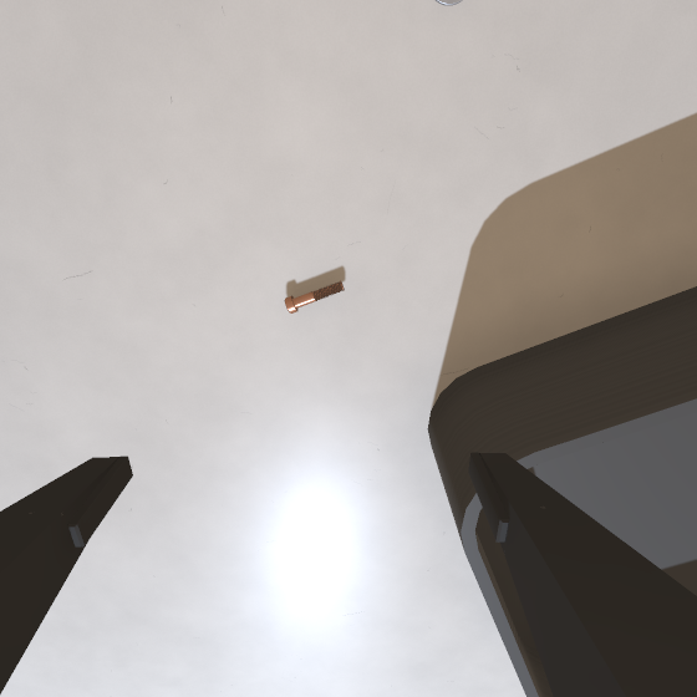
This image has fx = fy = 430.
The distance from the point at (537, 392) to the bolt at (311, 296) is 126mm.
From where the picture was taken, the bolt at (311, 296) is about 232mm away.
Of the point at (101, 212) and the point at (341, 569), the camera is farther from the point at (341, 569).
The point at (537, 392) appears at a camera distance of 213mm.
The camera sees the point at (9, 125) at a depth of 206mm.
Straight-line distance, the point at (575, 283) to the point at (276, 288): 167mm.
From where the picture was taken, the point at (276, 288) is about 238mm away.
